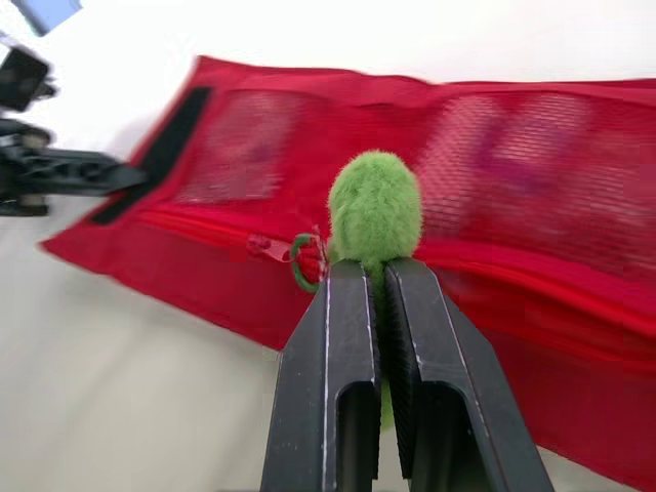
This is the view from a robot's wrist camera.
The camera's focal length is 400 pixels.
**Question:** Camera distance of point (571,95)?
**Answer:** 19 centimetres, roughly.

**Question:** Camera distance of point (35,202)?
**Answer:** 26 centimetres, roughly.

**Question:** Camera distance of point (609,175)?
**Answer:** 15 centimetres, roughly.

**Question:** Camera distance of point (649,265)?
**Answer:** 13 centimetres, roughly.

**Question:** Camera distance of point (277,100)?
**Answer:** 26 centimetres, roughly.

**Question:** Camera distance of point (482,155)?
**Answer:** 18 centimetres, roughly.

